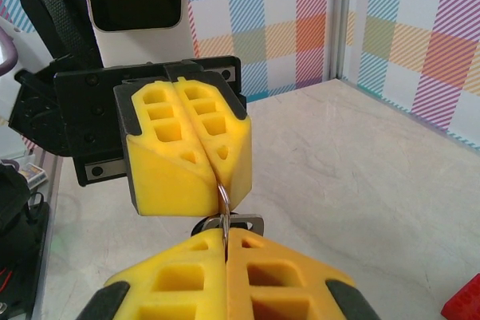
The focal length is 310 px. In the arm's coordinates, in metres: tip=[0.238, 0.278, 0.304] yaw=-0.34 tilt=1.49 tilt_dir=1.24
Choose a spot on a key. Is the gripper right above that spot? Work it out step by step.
Key: pixel (222, 199)
Spot straight below the gripper: below the picture
Offset right in the picture ≈ -0.001 m
Offset up in the picture ≈ 0.015 m
Picture right, in the arm's axes = (cos(yaw), sin(yaw)) = (cos(-0.34), sin(-0.34)) = (0.943, -0.333)
Picture up, in the arm's axes = (-sin(yaw), cos(yaw)) = (0.333, 0.943)
Move = offset right * picture right + offset up * picture up = -0.001 * (0.943, -0.333) + 0.015 * (0.333, 0.943) = (0.004, 0.014) m
Target = tip + move = (0.238, 0.278) + (0.004, 0.014) = (0.242, 0.292) m
Distance to move = sqrt(0.004^2 + 0.014^2) = 0.015 m
Lined up (within 0.02 m)? 0.015 < 0.02, so yes
